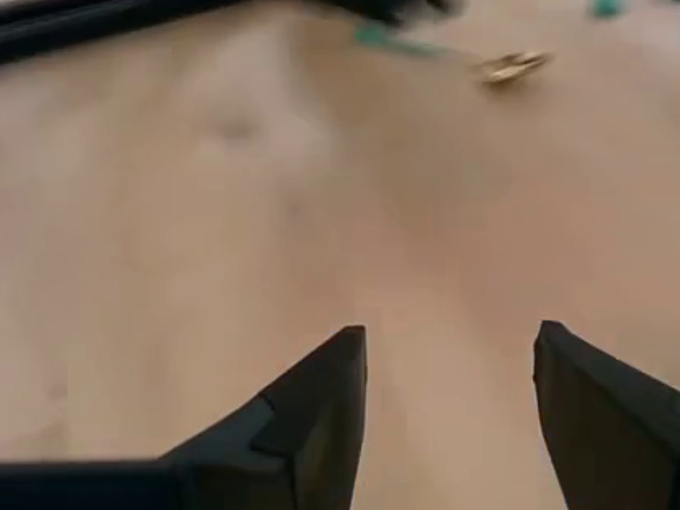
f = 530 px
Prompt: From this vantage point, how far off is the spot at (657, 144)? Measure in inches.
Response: 12.1 in

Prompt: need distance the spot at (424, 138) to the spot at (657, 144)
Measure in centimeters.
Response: 14.7 cm

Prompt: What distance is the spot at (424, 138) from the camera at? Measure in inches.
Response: 13.7 in

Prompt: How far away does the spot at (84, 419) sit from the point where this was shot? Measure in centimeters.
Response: 25.7 cm

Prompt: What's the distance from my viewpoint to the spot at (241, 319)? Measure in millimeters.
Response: 278 mm

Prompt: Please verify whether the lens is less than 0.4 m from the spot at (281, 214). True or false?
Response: true

